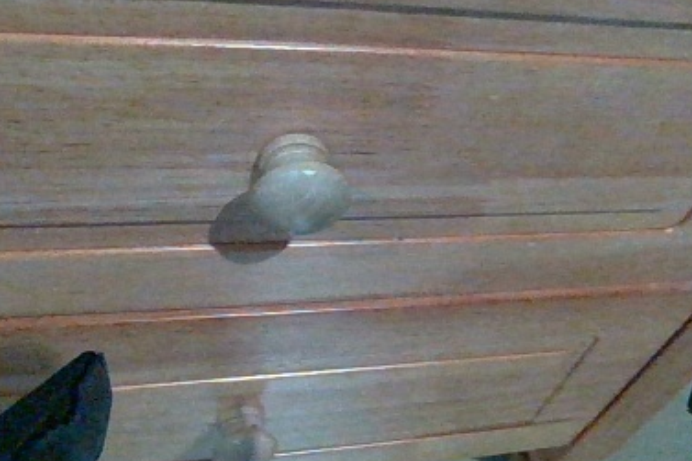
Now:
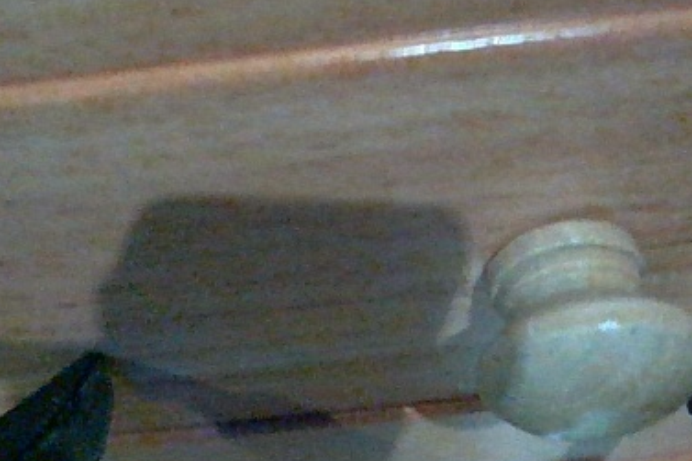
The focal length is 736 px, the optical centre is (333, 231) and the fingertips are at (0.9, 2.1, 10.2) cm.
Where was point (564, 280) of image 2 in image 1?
[291, 157]
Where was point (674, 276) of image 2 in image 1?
[347, 171]
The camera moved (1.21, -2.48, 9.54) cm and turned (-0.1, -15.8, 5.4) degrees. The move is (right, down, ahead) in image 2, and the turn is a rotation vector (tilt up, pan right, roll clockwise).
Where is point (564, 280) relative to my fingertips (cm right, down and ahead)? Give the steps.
Match in image 1: (291, 157)
Lens distortion: small
Corrected for the turn = (291, 157) rotated by (0.1, 15.8, -5.4) degrees = (489, 149)
Disparity in y = 149 - 280 = -131 px
Pixels from centre = 149 - 231 = -82 px
Depth = (focal length * move down - pixels from centre * move ahead) / disparity = (736 * (-2.48) - (-82) * 9.54) / (-131) = (-1825.28 - (-782.28)) / (-131) = -1043 / (-131) = 8.0 cm
Right of the camera = (x - centre x) * depth / focal length = (564 - 333) * 8.0 / 736 = 2.5 cm
Down from the camera = (y - centre y) * depth / focal length = (280 - 231) * 8.0 / 736 = 0.5 cm
From the fingertips = (right, down, depth) - fingertips = (2.5, 0.5, 8.0) - (0.9, 2.1, 10.2) = (1.6, -1.6, -2.2) cm
If I closed now, would that point be between the fingertips? no
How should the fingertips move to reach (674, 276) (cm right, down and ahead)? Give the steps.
Match in image 1: (347, 171)
Lens distortion: small
Corrected for the turn = (347, 171) rotated by (0.1, 15.8, -5.4) degrees = (550, 156)
Disparity in x = 550 - 674 = -124 px
Pixels from centre = 550 - 333 = 217 px
Depth = (focal length * move right - pixels from centre * move ahead) / disparity = (736 * 1.21 - 217 * 9.54) / (-124) = (890.56 - 2070.18) / (-124) = -1179.62 / (-124) = 9.5 cm
Right of the camera = (x - centre x) * depth / focal length = (674 - 333) * 9.5 / 736 = 4.4 cm
Down from the camera = (y - centre y) * depth / focal length = (276 - 231) * 9.5 / 736 = 0.6 cm
From the fingertips = (right, down, depth) - fingertips = (4.4, 0.6, 9.5) - (0.9, 2.1, 10.2) = (3.5, -1.5, -0.7) cm
If I closed now, would that point be between the fingertips? maybe
